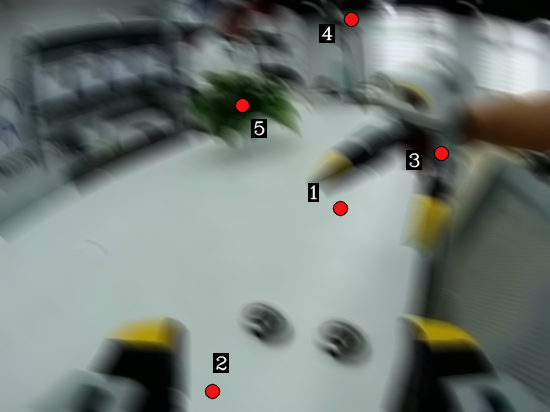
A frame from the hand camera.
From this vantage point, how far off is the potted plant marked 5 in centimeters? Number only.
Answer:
84.5
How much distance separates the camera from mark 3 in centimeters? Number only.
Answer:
22.6
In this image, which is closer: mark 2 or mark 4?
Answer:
mark 2
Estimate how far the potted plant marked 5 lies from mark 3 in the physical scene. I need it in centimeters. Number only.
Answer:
73.6
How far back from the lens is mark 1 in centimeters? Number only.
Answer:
51.9
